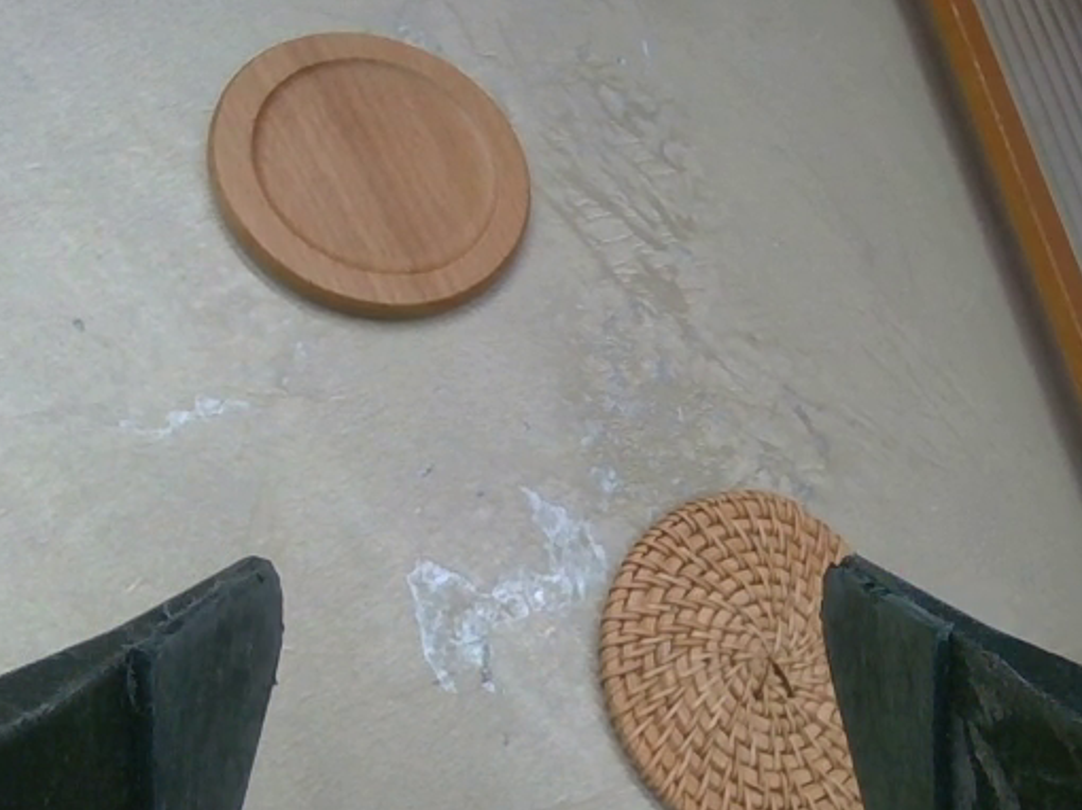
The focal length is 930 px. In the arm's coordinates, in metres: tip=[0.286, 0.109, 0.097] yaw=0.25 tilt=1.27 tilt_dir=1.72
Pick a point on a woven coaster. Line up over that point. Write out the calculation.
Woven coaster: pixel (713, 673)
Going straight down, the gripper lands at: (434, 662)
Error right in the image: about 0.075 m
Error up in the image: about 0.000 m
Image right, in the arm's axes = (cos(yaw), sin(yaw)) = (cos(0.25), sin(0.25)) = (0.969, 0.247)
Image up, in the arm's axes = (-sin(yaw), cos(yaw)) = (-0.247, 0.969)
Move = error right * image right + error up * image up = 0.075 * (0.969, 0.247) + 0.000 * (-0.247, 0.969) = (0.073, 0.019) m
Target = tip + move = (0.286, 0.109) + (0.073, 0.019) = (0.359, 0.128) m
Distance to move = sqrt(0.073^2 + 0.019^2) = 0.075 m
Lined up to begin with (within 0.02 m)? 0.075 >= 0.02, so no
